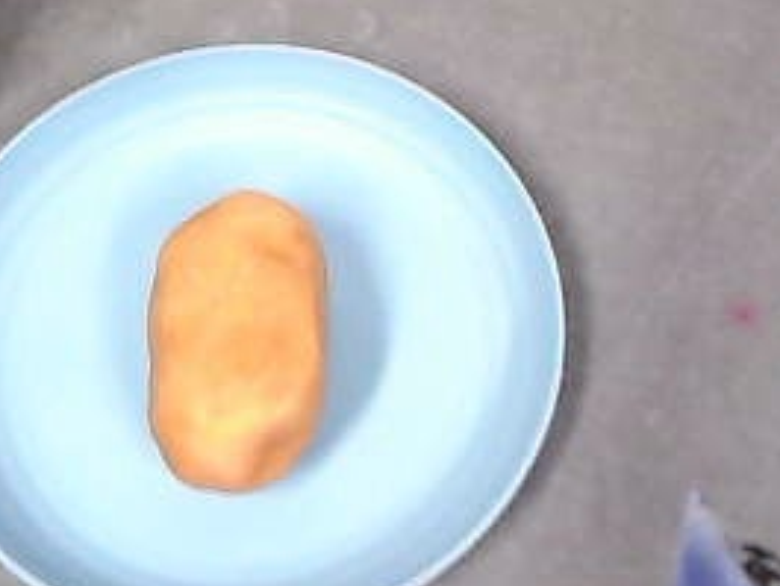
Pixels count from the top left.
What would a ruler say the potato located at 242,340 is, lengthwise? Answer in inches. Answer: Roughly 3.4 inches
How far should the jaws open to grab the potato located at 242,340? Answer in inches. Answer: Roughly 2.0 inches
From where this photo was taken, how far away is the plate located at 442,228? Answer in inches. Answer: Roughly 16.8 inches
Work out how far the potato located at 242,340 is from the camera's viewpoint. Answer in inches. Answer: Roughly 14.4 inches
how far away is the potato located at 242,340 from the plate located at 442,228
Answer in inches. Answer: Roughly 3.8 inches
